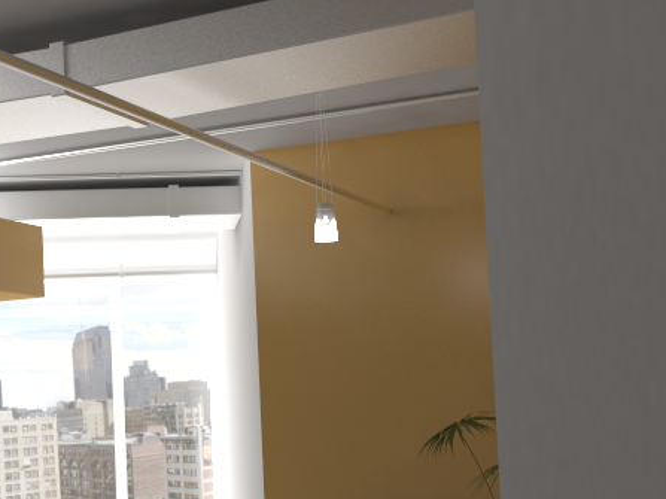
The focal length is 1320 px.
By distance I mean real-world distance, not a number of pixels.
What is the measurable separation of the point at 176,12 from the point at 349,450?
4.94 meters

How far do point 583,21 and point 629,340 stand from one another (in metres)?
0.83

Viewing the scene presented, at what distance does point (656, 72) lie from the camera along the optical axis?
294cm

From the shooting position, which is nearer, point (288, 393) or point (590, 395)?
point (590, 395)

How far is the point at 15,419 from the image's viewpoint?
19650 mm

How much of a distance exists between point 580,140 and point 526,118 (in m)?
0.46

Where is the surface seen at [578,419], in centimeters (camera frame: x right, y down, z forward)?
(64, 44, 346)

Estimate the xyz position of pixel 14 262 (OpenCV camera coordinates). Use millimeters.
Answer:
(-3036, 125, 12447)

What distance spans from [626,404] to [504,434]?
1.06 metres

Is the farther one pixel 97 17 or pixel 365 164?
pixel 365 164

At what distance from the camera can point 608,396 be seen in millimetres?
3248

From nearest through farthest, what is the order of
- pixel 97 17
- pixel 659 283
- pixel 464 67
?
pixel 659 283 < pixel 97 17 < pixel 464 67

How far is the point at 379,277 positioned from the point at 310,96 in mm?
2075

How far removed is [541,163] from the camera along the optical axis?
3.74 m

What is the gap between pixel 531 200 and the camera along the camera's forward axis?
3843 millimetres

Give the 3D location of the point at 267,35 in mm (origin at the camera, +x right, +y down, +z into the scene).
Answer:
(-378, -1219, 7636)

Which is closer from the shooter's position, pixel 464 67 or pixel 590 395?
pixel 590 395

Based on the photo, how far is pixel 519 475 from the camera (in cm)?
400

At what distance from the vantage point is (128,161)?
12.6 m

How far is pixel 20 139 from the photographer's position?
934 centimetres

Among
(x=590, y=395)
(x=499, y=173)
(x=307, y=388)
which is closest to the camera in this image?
(x=590, y=395)

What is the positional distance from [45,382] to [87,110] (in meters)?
11.9

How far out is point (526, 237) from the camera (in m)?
3.89
